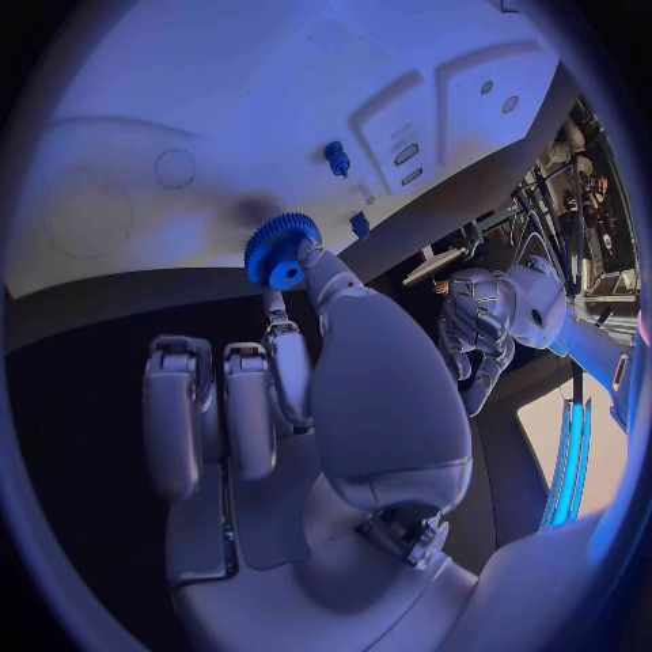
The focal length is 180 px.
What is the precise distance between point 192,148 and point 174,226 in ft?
0.172

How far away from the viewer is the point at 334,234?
0.750 feet

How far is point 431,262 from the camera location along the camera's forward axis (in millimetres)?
1320

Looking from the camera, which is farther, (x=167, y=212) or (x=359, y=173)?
(x=359, y=173)

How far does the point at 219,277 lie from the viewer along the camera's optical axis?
197mm

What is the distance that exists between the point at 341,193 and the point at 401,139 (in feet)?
0.226

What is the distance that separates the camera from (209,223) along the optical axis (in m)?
0.115

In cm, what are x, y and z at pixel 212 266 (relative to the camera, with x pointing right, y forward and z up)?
(-11.0, 16.3, 4.8)

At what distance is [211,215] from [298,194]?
70 mm

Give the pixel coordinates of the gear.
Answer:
(281, 250)

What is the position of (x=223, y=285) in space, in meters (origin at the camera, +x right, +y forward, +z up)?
(-0.127, 0.218, 0.042)

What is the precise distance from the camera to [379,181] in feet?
0.514

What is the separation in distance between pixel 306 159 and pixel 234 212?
2.41 inches

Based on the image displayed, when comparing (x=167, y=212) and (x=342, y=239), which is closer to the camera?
(x=167, y=212)

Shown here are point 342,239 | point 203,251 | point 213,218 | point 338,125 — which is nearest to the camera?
point 338,125

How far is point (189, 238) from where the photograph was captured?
114 millimetres

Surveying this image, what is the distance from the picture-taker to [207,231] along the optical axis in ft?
0.393

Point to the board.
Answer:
(205, 122)

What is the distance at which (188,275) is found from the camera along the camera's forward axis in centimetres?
15.8
